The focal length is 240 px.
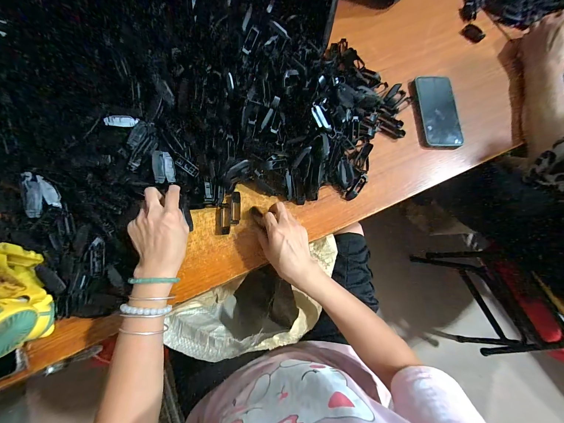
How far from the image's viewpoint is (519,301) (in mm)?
642

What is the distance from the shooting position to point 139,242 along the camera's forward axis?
12.33 inches

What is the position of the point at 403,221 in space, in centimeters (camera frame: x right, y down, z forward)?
(52.1, 4.2, 101.9)

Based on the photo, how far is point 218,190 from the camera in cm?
41.2

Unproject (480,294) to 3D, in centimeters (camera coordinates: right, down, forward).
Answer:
(63.7, 26.5, 76.0)

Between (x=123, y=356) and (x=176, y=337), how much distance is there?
0.469ft

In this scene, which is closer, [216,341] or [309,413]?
[309,413]

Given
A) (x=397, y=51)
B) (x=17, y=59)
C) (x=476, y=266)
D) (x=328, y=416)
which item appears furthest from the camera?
(x=476, y=266)

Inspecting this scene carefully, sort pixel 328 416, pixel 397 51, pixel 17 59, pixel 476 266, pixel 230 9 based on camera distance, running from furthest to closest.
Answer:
pixel 476 266
pixel 397 51
pixel 230 9
pixel 17 59
pixel 328 416

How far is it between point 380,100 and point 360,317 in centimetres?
41.6

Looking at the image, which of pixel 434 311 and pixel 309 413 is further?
pixel 434 311

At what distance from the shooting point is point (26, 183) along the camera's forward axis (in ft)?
1.07

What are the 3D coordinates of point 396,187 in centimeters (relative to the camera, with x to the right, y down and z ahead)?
(21.7, -4.5, 45.0)

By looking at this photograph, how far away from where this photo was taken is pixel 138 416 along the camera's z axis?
0.27 meters

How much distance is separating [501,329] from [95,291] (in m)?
1.05

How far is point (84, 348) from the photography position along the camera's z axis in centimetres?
36.3

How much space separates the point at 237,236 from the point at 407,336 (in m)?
0.89

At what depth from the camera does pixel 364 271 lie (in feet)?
1.71

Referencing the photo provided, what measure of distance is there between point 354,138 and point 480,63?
1.196 feet

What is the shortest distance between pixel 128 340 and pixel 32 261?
20.7cm

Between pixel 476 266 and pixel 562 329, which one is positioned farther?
pixel 476 266

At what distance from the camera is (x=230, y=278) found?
391 mm

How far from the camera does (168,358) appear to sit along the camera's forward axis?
0.47 meters
